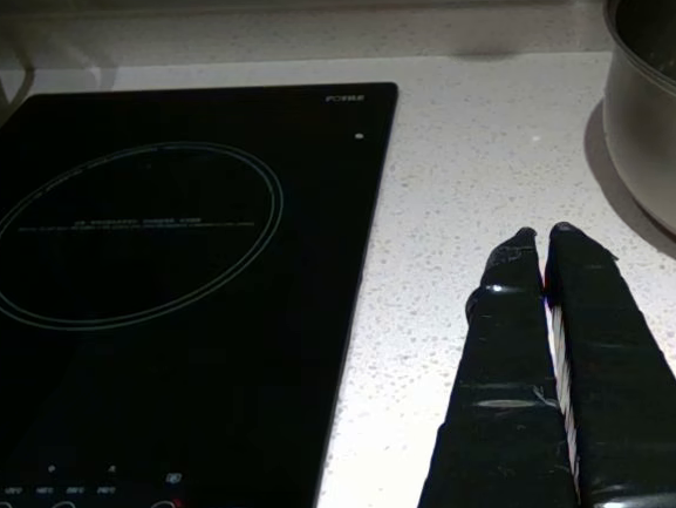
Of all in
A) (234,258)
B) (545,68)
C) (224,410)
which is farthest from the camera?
(545,68)

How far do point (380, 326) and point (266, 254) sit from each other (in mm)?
86

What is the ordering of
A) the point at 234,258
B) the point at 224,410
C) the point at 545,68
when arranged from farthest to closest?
the point at 545,68
the point at 234,258
the point at 224,410

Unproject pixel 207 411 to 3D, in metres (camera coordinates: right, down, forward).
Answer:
(-0.057, 0.072, 0.360)

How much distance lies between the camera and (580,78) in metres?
0.49

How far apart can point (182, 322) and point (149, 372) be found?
0.104 ft

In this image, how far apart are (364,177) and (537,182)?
0.10m

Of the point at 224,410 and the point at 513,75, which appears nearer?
the point at 224,410

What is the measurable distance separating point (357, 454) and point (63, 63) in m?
0.44

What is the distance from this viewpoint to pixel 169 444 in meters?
0.35

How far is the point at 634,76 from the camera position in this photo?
0.34 meters

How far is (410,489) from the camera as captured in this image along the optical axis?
0.31m

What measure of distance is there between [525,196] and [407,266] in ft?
0.27

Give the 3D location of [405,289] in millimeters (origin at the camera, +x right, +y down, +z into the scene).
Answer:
(36, 18, 392)

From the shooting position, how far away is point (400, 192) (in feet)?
1.47

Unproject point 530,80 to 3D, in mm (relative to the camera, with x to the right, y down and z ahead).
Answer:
(130, -118, 502)

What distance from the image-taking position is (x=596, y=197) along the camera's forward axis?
1.355 feet

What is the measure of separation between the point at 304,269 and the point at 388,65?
206 mm

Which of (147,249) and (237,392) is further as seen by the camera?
(147,249)

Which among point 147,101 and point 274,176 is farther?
point 147,101

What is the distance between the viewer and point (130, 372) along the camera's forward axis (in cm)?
38.8

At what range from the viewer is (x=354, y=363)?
36.5 cm

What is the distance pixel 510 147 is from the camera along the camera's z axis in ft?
1.50
